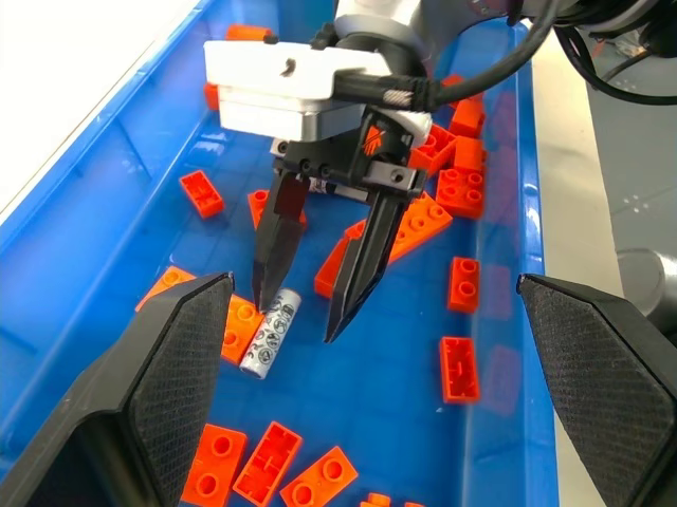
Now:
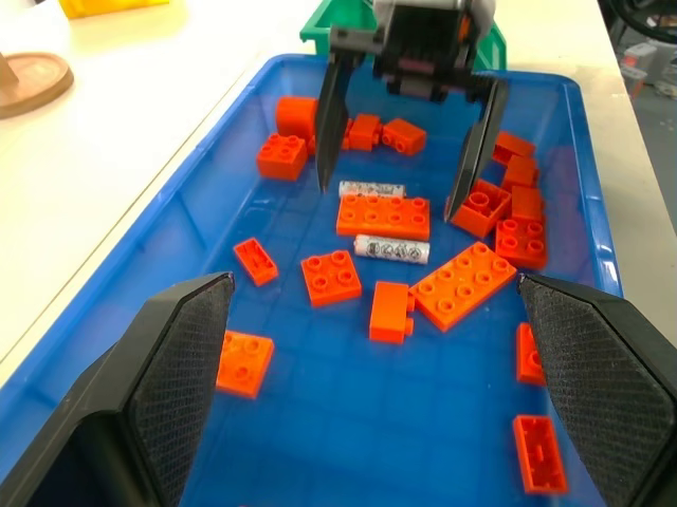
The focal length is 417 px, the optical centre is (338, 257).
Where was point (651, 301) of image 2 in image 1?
[573, 241]
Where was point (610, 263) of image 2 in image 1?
[535, 200]
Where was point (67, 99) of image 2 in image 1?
out of view
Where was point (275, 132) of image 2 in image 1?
hidden
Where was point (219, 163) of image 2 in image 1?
[163, 90]
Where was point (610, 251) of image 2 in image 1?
[536, 189]
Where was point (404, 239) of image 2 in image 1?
hidden
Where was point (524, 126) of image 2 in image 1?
[475, 70]
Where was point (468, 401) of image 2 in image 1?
[400, 327]
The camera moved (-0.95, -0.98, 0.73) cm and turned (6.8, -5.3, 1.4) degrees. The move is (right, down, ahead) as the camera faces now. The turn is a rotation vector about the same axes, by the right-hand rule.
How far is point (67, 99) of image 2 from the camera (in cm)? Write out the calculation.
Same point in image 1: out of view, so can't triangulate
Depth ≈ 44.7 cm
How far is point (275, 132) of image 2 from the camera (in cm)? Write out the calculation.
Same point in image 1: hidden, so can't triangulate
Depth ≈ 34.1 cm
